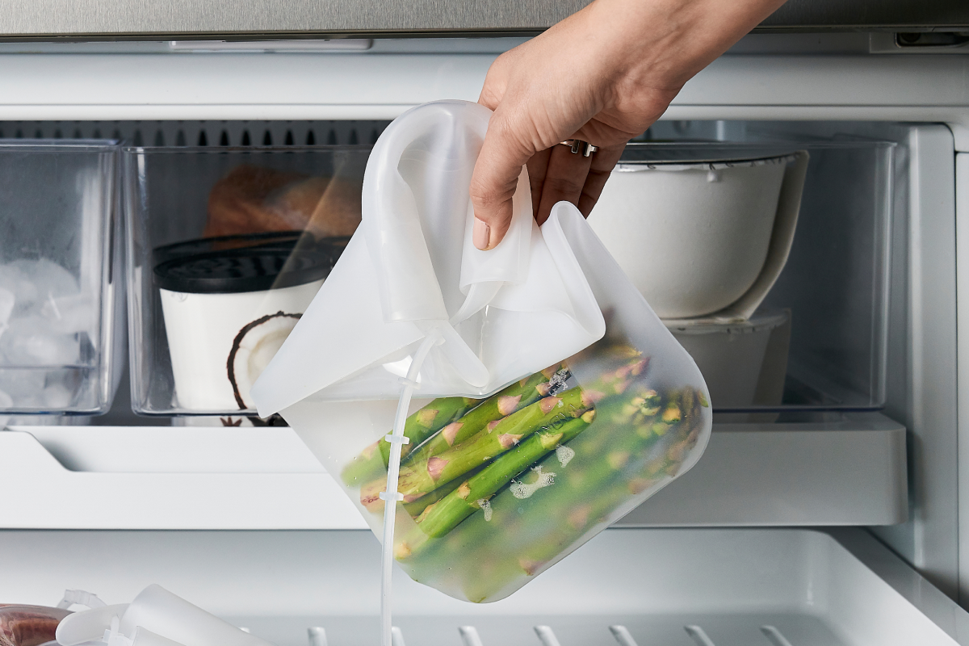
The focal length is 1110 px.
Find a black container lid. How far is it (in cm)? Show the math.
Pixel: (245, 262)
Opposite edges: (154, 270), (338, 255)
Apparent size = sqrt((338 - 154)^2 + (270 - 255)^2) = 185 px
Real size: about 11.7 cm
Depth = focal length * real size / apparent size = 1110 * 11.7 / 185 = 70.2 cm
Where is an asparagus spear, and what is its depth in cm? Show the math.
Pixel: (560, 503)
Opposite edges: (417, 576), (688, 409)
Apparent size = sqrt((688 - 417)^2 + (576 - 409)^2) = 318 px
Real size: about 15.3 cm
Depth = focal length * real size / apparent size = 1110 * 15.3 / 318 = 53.4 cm
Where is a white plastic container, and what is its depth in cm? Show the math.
Pixel: (702, 226)
Opposite edges: (601, 237), (796, 214)
Apparent size = sqrt((796 - 601)^2 + (237 - 214)^2) = 196 px
Real size: about 11.8 cm
Depth = focal length * real size / apparent size = 1110 * 11.8 / 196 = 66.8 cm
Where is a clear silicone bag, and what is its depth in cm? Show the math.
Pixel: (480, 373)
Opposite edges: (368, 164), (577, 543)
Apparent size = sqrt((577 - 368)^2 + (543 - 164)^2) = 433 px
Real size: about 20.9 cm
Depth = focal length * real size / apparent size = 1110 * 20.9 / 433 = 53.6 cm
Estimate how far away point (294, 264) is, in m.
0.706
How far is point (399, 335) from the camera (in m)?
0.525
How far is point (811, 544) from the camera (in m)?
0.729
